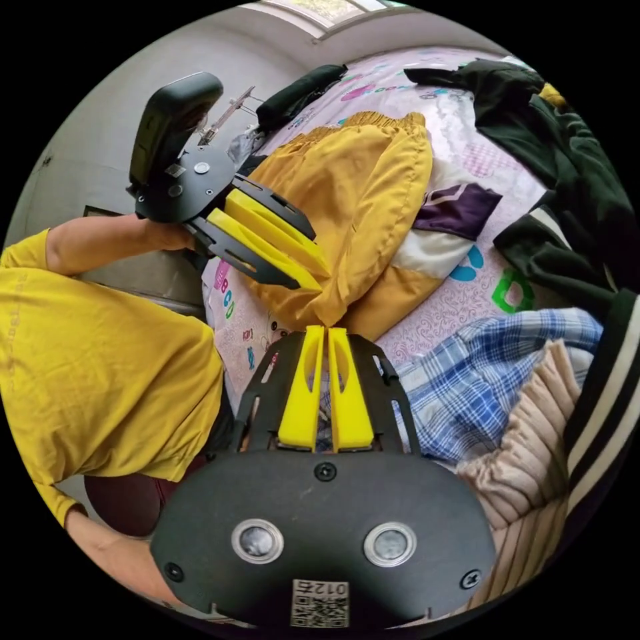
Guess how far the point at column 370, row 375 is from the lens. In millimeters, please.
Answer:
83 mm.
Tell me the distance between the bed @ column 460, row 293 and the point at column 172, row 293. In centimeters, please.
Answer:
263.3 cm.
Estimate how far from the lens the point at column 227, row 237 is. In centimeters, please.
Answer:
11.7 cm.
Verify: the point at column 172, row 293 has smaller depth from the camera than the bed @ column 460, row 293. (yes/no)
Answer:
No.
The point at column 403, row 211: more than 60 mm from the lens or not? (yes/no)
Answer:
Yes.
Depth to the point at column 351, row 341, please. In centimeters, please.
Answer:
10.4 cm.
